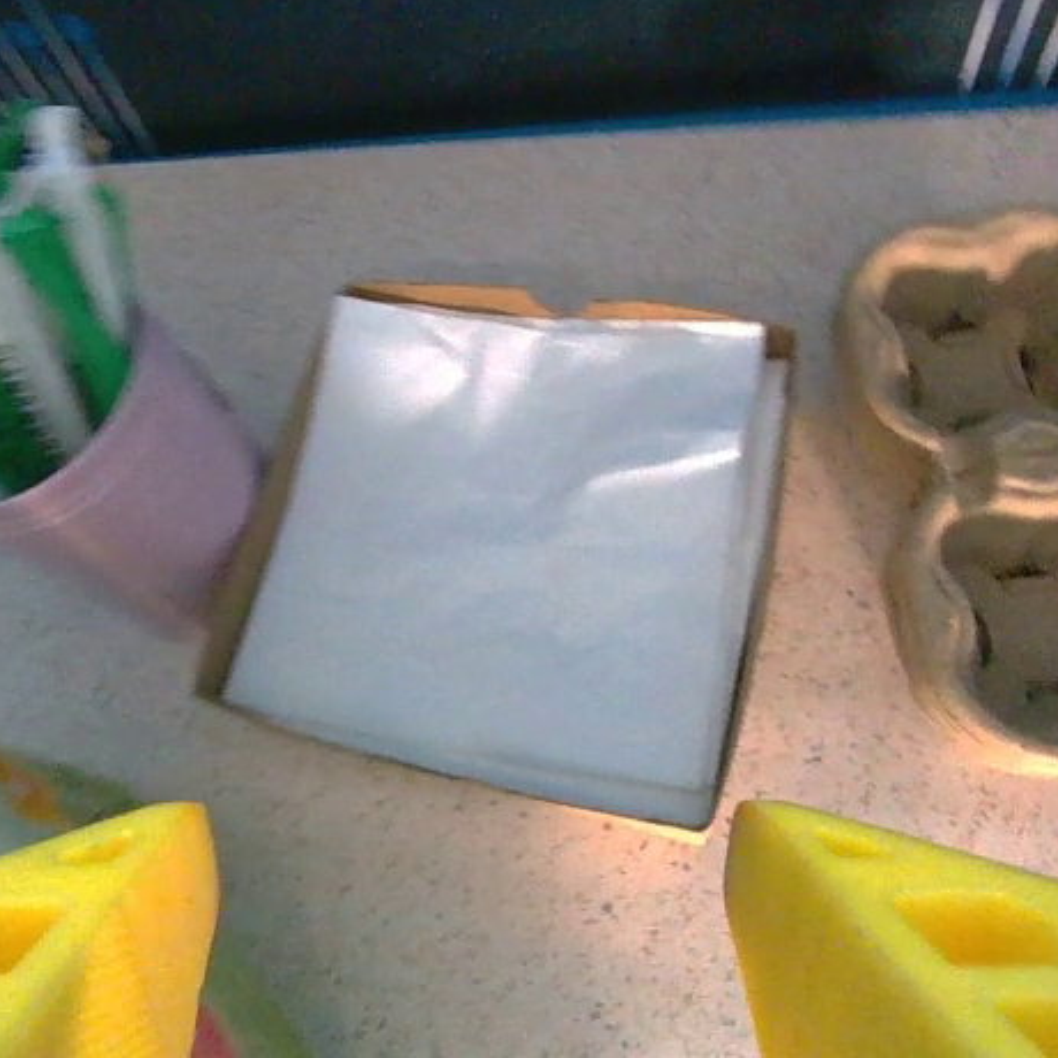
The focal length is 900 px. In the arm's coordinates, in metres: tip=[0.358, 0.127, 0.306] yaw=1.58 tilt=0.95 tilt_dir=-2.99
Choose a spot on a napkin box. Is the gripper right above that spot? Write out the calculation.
Napkin box: pixel (511, 553)
Where the gripper would land: (619, 942)
Gap right in the image ≈ -0.032 m
Gap up in the image ≈ 0.152 m
Image right, in the arm's axes = (cos(yaw), sin(yaw)) = (cos(1.58), sin(1.58)) = (-0.009, 1.000)
Image up, in the arm's axes = (-sin(yaw), cos(yaw)) = (-1.000, -0.009)
Move = gap right × image right + gap up × image up = -0.032 × (-0.009, 1.000) + 0.152 × (-1.000, -0.009) = (-0.152, -0.033) m
New position = tip + move = (0.358, 0.127) + (-0.152, -0.033) = (0.206, 0.094) m
Length of the move = √((-0.152)² + (-0.033)²) = 0.156 m
Lined up (within 0.02 m)? 0.156 ≥ 0.02, so no
